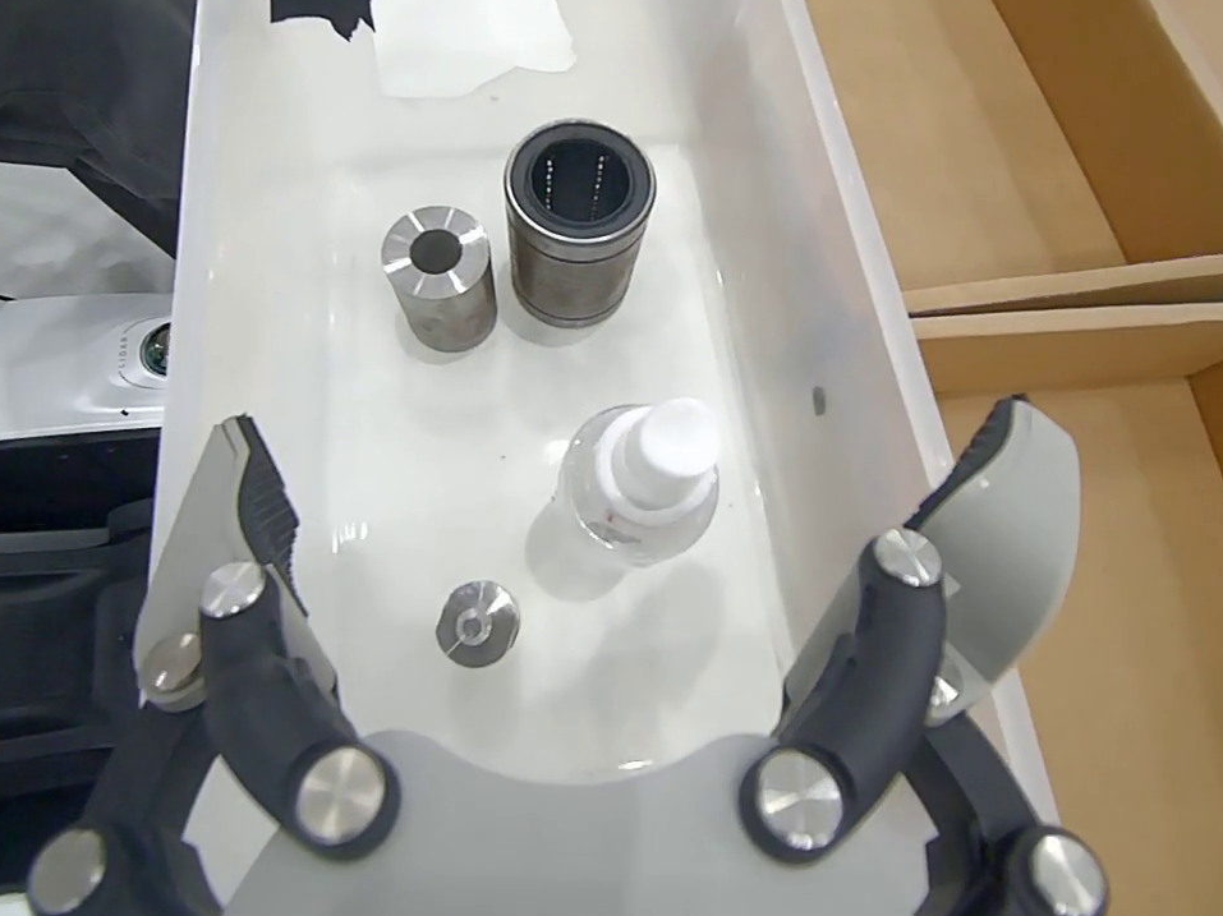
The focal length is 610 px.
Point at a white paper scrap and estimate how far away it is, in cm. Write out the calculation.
Position in the image: (474, 37)
Edges: (375, 41), (563, 21)
Size in pixels = √((563 - 375)² + (41 - 21)²) = 189 px
Physical size ≈ 7.1 cm
Depth = focal length × physical size / size in pixels = 610 × 7.1 / 189 = 22.9 cm
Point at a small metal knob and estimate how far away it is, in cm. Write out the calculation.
Position in the image: (479, 620)
Edges: (461, 666), (496, 582)
Size in pixels = √((496 - 461)² + (666 - 582)²) = 91 px
Physical size ≈ 2.6 cm
Depth = focal length × physical size / size in pixels = 610 × 2.6 / 91 = 17.4 cm
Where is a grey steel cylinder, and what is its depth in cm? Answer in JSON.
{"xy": [438, 272], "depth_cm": 21.3}
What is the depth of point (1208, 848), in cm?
21.4
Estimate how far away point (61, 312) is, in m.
0.496
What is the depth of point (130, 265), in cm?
86.9
